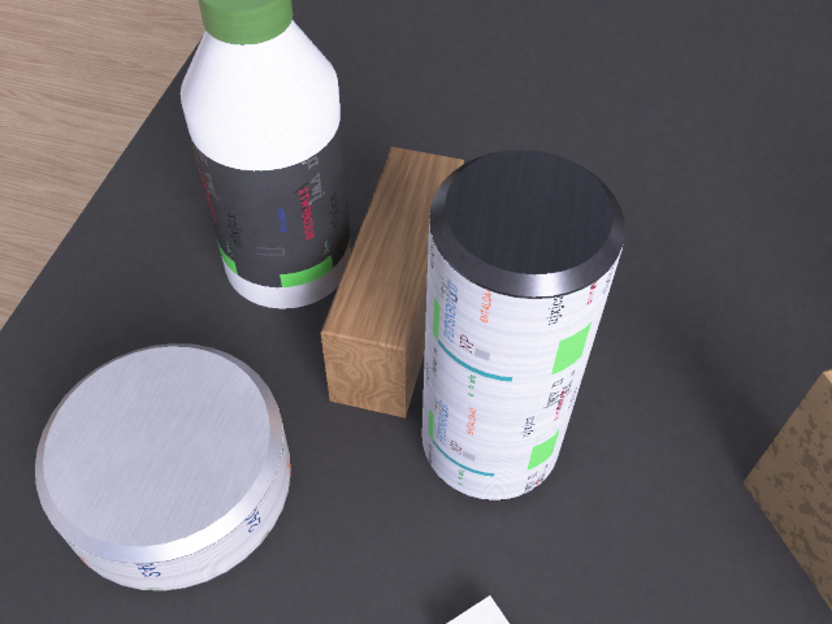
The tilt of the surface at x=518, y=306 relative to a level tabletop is 90°.
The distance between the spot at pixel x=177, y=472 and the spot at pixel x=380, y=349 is 0.081m.
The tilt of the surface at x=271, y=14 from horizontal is 90°.
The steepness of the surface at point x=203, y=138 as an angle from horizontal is 90°.
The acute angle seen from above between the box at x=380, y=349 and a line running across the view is 76°.
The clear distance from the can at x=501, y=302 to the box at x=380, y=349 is 0.008m.
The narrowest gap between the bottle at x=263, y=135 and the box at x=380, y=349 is 0.012m.
